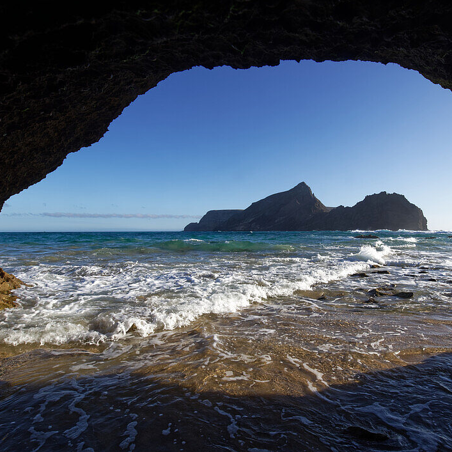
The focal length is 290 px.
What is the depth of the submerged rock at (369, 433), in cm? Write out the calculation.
Edge pixels: (346, 428), (387, 439)
Physical span ≈ 37.1 cm
Apparent span = √((387 - 346)² + (439 - 428)²) = 42 px
Depth = focal length × physical span / apparent span = 290 × 37.1 / 42 = 256.2 cm
